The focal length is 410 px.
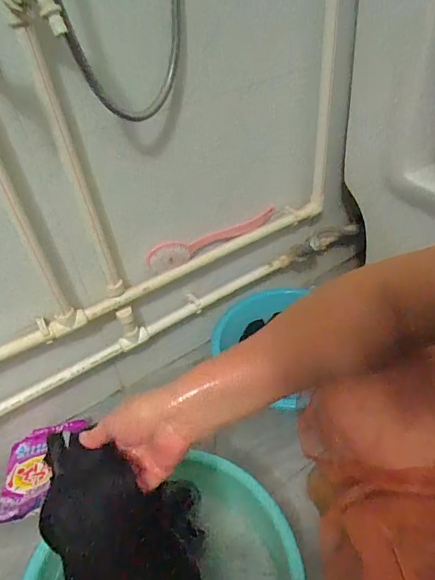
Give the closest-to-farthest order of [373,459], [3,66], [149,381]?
[373,459] → [3,66] → [149,381]

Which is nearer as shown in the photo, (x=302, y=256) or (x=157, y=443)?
(x=157, y=443)

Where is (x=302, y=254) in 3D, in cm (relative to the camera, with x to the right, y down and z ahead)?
(21.2, -8.9, 103.1)

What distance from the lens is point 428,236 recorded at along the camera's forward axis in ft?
2.878

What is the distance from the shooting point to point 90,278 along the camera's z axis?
753 millimetres

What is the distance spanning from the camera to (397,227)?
2.841 ft

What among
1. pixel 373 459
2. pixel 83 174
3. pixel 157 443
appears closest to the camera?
pixel 157 443

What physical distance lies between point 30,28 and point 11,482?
78.8 cm

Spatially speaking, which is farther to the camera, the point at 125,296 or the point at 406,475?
the point at 125,296

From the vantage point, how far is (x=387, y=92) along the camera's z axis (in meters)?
0.878

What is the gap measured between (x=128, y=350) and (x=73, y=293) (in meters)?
0.182

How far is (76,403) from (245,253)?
524 millimetres

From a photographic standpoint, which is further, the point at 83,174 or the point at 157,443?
the point at 83,174

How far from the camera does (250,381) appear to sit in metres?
0.373

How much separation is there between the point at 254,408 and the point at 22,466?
68.0 centimetres

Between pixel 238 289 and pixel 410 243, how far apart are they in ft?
1.297

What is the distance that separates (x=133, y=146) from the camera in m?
0.687

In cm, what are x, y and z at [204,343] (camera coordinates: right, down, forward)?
(-3.5, 13.8, 106.4)

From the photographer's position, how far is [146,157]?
72.1 cm

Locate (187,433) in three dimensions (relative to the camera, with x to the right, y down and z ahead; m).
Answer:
(-0.026, 0.126, 0.359)

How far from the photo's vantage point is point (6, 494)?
80.0cm

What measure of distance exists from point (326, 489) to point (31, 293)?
0.615m

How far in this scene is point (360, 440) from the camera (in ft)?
1.335
